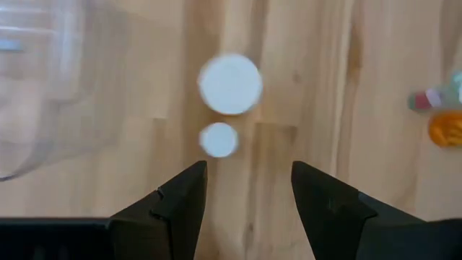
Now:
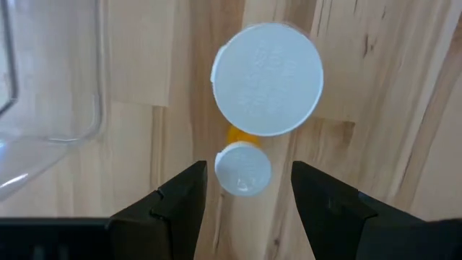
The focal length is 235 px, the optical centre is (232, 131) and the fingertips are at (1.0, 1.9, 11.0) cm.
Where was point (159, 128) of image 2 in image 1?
[158, 135]
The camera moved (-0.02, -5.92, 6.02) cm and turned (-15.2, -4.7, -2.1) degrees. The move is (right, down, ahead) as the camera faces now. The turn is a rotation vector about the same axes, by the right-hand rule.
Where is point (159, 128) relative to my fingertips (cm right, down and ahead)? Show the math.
Match in image 1: (158, 135)
Lens distortion: small
With the camera's turn undone = (158, 135) rotated by (15.2, 4.7, 2.1) degrees = (178, 70)
Parallax in y = 70 − 128 = -58 px
Pixels from centre = 70 − 131 = -61 px
Depth = (focal length × move down − pixels from centre × move ahead) ÷ parallax = (235 × (-5.92) − (-61) × 6.02) ÷ (-58) = (-1391.2 − (-367.22)) ÷ (-58) = -1023.98 ÷ (-58) = 17.7 cm
Right of the camera = (x − centre x) × depth ÷ focal length = (159 − 232) × 17.7 ÷ 235 = -5.5 cm
Down from the camera = (y − centre y) × depth ÷ focal length = (128 − 131) × 17.7 ÷ 235 = -0.2 cm
From the fingertips = (right, down, depth) − fingertips = (-5.5, -0.2, 17.7) − (1.0, 1.9, 11.0) = (-6.5, -2.1, 6.7) cm
Between the fingers? no
